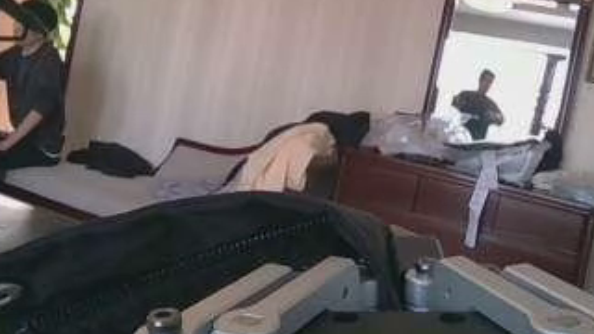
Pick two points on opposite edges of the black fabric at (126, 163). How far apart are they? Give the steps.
True size ~ 46.1 cm
Edges: (81, 148), (153, 172)
Size in the image = sqrt((153 - 81)**2 + (172 - 148)**2) = 76 px
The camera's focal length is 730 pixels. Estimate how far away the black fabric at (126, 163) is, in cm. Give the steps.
Distance = focal length * true size / size in the image = 730 * 46.1 / 76 = 442.8 cm
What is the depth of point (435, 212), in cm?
322.3
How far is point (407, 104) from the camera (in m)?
3.821
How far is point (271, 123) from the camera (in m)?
4.117
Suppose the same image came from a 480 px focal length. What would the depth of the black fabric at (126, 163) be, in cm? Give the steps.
Distance = focal length * true size / size in the image = 480 * 46.1 / 76 = 291.2 cm
